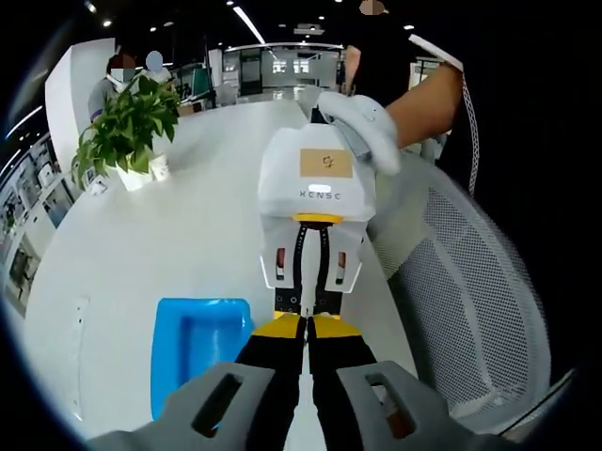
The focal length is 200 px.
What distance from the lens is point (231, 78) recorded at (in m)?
3.95

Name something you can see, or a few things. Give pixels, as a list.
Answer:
- mesh office chair (470,283)

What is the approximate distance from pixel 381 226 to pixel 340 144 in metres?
0.29

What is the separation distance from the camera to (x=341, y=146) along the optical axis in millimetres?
96

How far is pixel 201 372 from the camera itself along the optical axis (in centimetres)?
17.0

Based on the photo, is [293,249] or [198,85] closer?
[293,249]

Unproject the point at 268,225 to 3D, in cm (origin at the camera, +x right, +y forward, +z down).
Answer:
(-2.9, 15.8, -0.1)

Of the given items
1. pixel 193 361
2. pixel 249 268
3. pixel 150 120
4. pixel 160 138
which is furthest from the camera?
pixel 160 138

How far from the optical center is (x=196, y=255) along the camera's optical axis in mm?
303

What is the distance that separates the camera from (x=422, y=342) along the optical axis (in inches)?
8.30

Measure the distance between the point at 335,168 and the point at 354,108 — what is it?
38 millimetres

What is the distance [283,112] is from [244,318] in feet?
3.79

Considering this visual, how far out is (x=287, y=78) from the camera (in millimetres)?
4225

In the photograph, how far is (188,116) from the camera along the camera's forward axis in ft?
4.04

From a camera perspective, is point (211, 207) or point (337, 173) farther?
point (211, 207)

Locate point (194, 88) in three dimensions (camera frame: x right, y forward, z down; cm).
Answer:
(-85.5, 108.8, -107.4)

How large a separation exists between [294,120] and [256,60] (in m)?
5.01

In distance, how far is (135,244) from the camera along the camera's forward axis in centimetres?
30.7
